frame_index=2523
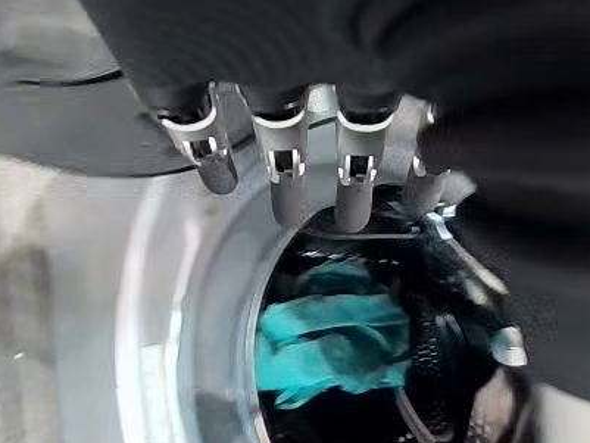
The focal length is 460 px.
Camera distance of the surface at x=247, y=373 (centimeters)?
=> 38.9 cm.
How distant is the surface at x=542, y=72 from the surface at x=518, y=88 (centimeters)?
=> 0.4 cm.
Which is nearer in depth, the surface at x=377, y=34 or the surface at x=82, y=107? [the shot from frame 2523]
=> The surface at x=377, y=34.
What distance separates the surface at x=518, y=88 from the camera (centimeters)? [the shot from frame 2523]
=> 5.7 cm.
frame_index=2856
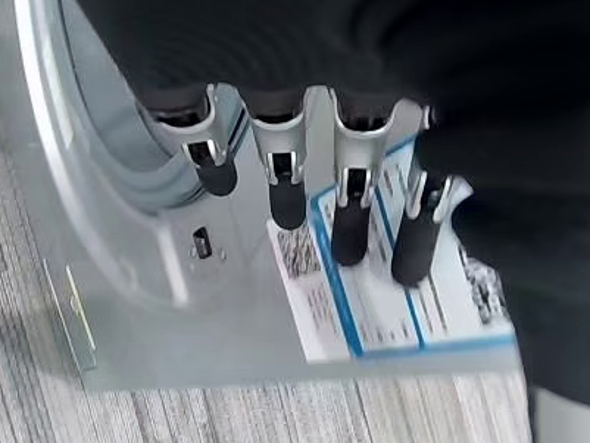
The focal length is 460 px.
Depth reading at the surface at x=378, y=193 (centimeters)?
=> 16.2 cm.
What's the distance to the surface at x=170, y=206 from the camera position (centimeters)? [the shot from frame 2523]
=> 39.3 cm.
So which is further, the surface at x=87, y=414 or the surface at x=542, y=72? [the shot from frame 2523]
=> The surface at x=87, y=414.
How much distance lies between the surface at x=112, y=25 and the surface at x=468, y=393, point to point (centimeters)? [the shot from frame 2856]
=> 103.9 cm.
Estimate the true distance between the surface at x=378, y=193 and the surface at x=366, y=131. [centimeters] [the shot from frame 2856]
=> 3.2 cm.
